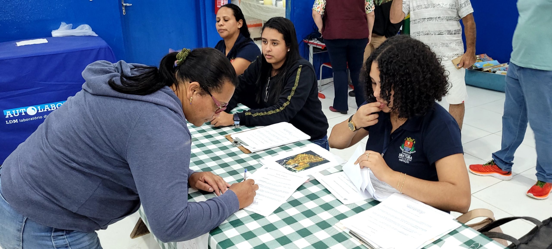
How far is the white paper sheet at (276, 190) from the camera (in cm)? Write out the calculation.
Edge pixels: (243, 208), (308, 177)
Physical size ≈ 26.6 cm
Apparent size = sqrt((308 - 243)^2 + (208 - 177)^2) = 72 px
Focal length ≈ 400 px
Depth = focal length * physical size / apparent size = 400 * 26.6 / 72 = 147.8 cm
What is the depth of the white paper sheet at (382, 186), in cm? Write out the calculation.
Edge pixels: (369, 171), (398, 192)
Physical size ≈ 12.9 cm
Apparent size = sqrt((398 - 369)^2 + (192 - 171)^2) = 36 px
Depth = focal length * physical size / apparent size = 400 * 12.9 / 36 = 143.3 cm
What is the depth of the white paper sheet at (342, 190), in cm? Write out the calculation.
Edge pixels: (312, 174), (372, 198)
Physical size ≈ 23.6 cm
Apparent size = sqrt((372 - 312)^2 + (198 - 174)^2) = 65 px
Depth = focal length * physical size / apparent size = 400 * 23.6 / 65 = 145.2 cm
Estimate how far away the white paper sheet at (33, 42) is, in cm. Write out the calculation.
Edge pixels: (16, 44), (47, 40)
Physical size ≈ 27.7 cm
Apparent size = sqrt((47 - 16)^2 + (44 - 40)^2) = 31 px
Depth = focal length * physical size / apparent size = 400 * 27.7 / 31 = 357.4 cm
